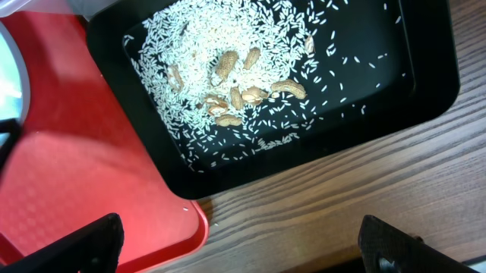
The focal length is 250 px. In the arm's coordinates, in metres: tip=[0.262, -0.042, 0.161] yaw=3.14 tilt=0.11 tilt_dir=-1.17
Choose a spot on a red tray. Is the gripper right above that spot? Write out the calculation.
Red tray: pixel (80, 174)
Where the gripper would land: (248, 117)
Error right in the picture ~ -0.202 m
Error up in the picture ~ -0.075 m
Picture right, in the arm's axes = (cos(yaw), sin(yaw)) = (cos(3.14), sin(3.14)) = (-1.000, 0.002)
Picture up, in the arm's axes = (-sin(yaw), cos(yaw)) = (-0.002, -1.000)
Move = error right * picture right + error up * picture up = -0.202 * (-1.000, 0.002) + (-0.075) * (-0.002, -1.000) = (0.202, 0.075) m
Target = tip + move = (0.262, -0.042) + (0.202, 0.075) = (0.464, 0.033) m
Length of the move = sqrt(0.202**2 + 0.075**2) = 0.215 m
Lined up (within 0.02 m)? 0.215 >= 0.02, so no
